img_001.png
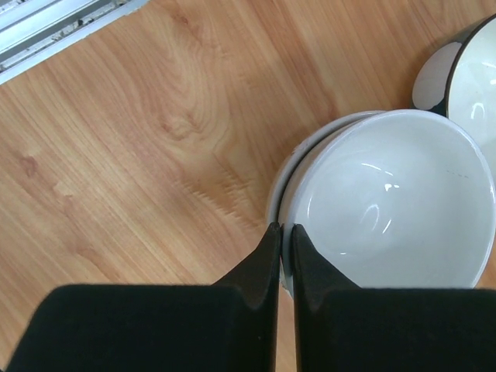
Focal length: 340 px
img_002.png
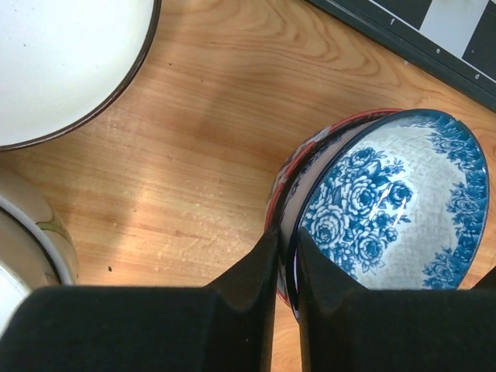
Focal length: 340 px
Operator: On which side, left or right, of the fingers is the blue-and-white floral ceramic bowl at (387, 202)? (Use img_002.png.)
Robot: Right.
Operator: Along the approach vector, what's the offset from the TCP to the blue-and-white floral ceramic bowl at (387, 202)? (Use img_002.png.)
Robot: 3.1 centimeters.
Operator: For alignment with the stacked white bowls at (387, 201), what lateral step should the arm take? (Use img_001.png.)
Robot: 5.3 centimeters to the right.
